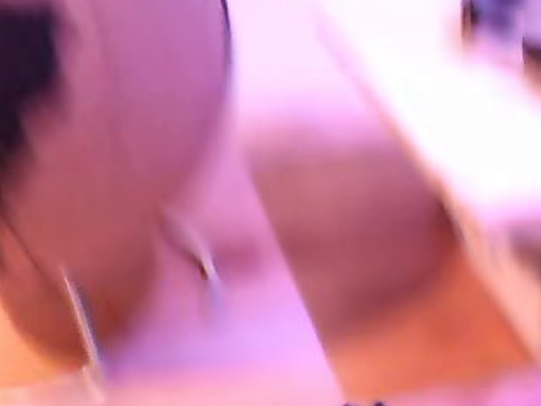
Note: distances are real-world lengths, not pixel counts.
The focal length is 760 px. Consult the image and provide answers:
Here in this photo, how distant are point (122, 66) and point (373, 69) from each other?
0.20m

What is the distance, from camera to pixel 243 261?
1.881 ft

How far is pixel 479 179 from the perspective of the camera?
0.37 metres

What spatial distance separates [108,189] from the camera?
368mm

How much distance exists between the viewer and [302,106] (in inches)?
30.70

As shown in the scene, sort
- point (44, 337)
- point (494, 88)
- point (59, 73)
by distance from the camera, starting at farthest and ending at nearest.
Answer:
point (44, 337), point (494, 88), point (59, 73)

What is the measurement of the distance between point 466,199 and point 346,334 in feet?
0.55

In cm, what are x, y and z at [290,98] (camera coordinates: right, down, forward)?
(2.1, -10.3, 76.6)

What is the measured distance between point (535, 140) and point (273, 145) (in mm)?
351

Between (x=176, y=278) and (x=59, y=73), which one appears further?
(x=176, y=278)

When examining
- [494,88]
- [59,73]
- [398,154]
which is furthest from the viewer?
[398,154]

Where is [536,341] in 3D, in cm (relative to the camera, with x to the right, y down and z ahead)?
(16.2, 8.4, 44.8)

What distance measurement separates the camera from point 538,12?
19.15 inches

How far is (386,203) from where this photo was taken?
24.75 inches

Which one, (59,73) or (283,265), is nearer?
(59,73)

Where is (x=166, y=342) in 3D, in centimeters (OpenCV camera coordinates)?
(-6.9, 9.2, 50.5)

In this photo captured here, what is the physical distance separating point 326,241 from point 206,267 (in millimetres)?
94

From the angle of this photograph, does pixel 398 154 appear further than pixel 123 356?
Yes

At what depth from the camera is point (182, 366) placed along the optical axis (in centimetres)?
48.4

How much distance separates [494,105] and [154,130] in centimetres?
19.9

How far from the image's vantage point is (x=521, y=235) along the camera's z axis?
1.155ft

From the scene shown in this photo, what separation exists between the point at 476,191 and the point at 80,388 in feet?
0.89

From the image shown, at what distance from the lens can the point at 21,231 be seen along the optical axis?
1.162ft
